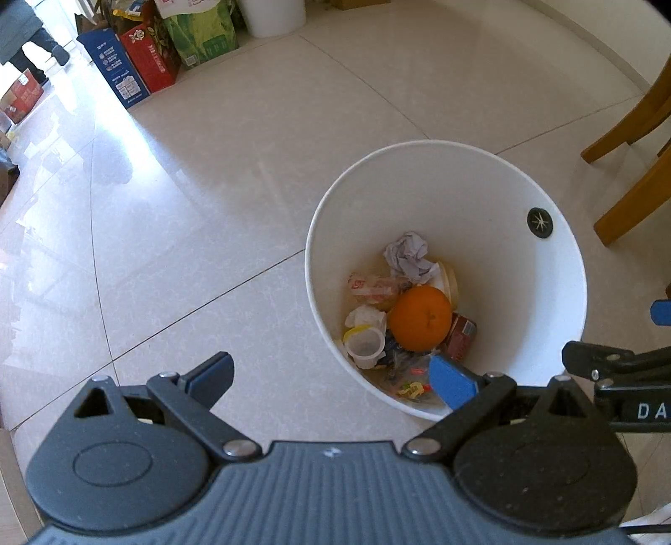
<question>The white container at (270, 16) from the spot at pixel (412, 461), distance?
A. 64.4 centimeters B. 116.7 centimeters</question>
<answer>B</answer>
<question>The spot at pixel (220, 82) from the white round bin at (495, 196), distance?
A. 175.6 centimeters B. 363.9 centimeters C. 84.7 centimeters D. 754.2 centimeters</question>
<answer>C</answer>
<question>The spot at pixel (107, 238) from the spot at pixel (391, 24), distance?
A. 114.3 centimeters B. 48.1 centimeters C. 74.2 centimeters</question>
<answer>A</answer>
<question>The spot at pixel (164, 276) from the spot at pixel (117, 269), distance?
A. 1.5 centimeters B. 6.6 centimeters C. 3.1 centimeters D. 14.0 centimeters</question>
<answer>D</answer>
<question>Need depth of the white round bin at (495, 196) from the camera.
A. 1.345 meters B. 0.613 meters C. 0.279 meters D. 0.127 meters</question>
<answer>C</answer>
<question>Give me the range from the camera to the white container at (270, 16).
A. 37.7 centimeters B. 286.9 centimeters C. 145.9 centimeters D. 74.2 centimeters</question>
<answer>D</answer>
